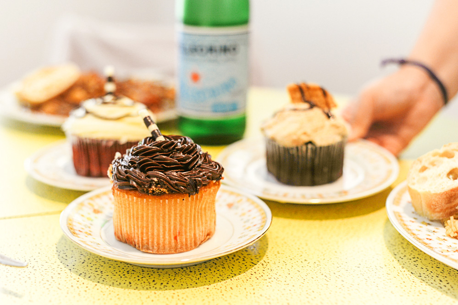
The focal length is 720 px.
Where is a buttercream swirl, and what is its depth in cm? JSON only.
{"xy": [165, 166], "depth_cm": 49.6}
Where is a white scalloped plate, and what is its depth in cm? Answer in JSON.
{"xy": [225, 238], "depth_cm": 51.6}
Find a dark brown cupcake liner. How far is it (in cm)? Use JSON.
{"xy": [305, 162], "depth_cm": 63.0}
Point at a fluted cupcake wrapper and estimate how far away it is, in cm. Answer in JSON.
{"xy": [165, 219], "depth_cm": 49.9}
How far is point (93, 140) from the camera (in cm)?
63.8
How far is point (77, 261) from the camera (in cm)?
49.7
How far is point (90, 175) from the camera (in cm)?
64.1
